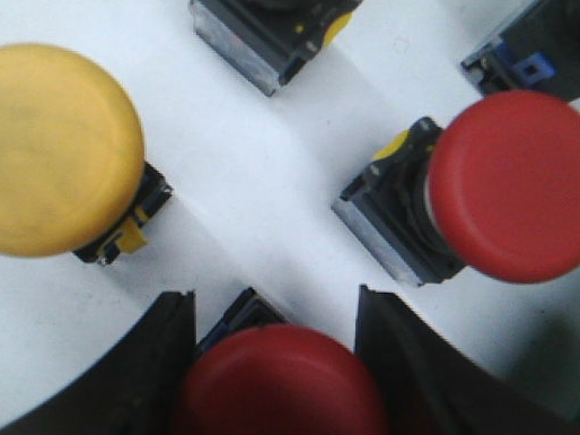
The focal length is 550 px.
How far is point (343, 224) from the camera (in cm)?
18.1
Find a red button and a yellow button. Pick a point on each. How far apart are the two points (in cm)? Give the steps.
Red button: at (278, 408), depth ≈ 9.6 cm
Yellow button: at (29, 148), depth ≈ 9.6 cm
Offset in the image plane ≈ 6.2 cm
Depth offset = 9.6 − 9.6 = 0.0 cm
Distance = √(offset in the image plane² + depth offset²) = √(6.2² + 0.0²) = 6.2 cm
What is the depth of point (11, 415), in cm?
16.1
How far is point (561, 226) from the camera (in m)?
0.109
